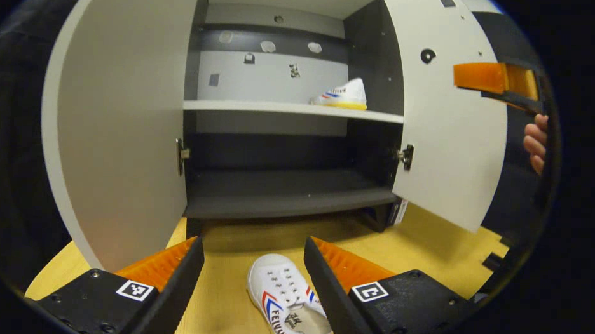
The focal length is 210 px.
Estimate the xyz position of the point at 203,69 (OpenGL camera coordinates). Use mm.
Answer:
(-246, 307, -454)

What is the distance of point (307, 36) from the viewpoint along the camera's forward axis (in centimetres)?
51.6

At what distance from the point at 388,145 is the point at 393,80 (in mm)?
179

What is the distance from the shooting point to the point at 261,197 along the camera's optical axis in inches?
14.66

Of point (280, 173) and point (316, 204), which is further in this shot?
point (280, 173)

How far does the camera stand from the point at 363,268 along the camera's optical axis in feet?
0.335

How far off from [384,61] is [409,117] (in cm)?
18.7

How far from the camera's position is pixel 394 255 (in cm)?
37.6

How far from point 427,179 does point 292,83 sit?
18.19 inches

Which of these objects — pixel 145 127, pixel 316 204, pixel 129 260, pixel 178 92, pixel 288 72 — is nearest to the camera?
pixel 129 260

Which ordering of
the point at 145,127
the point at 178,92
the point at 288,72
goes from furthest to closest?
the point at 288,72, the point at 178,92, the point at 145,127

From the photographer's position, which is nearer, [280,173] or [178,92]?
[178,92]

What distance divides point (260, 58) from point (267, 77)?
0.233ft

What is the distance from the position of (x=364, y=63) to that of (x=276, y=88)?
0.284m

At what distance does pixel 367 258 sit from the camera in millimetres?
373

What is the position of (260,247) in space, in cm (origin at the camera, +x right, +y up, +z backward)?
(-6.9, -19.2, -38.7)

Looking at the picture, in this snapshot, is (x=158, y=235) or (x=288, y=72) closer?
(x=158, y=235)

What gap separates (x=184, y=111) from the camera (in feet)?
0.891

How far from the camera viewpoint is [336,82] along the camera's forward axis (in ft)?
1.972

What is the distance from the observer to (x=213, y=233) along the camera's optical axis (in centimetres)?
40.4

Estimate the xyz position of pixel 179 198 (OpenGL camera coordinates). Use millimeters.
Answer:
(-169, -55, -257)

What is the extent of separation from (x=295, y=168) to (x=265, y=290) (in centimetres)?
41.1

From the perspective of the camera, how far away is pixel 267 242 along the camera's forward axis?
1.332 feet
